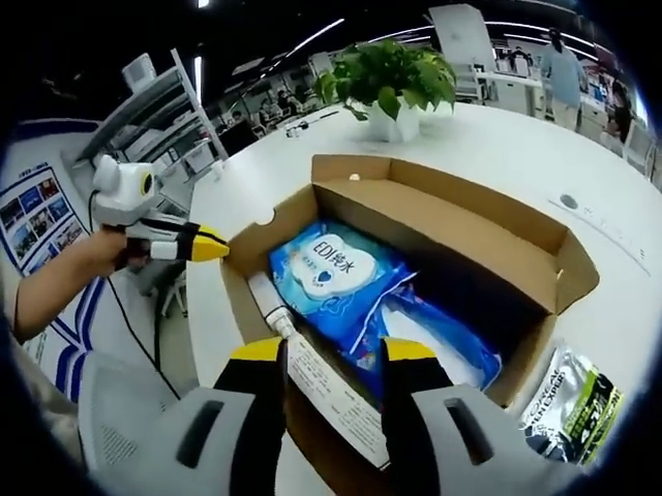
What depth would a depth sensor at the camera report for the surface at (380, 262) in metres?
0.201 m
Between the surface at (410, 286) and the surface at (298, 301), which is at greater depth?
the surface at (298, 301)
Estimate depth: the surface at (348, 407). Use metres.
0.107 m
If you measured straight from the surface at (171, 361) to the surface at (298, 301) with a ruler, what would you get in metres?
1.717 m
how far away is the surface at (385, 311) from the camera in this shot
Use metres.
0.163 m
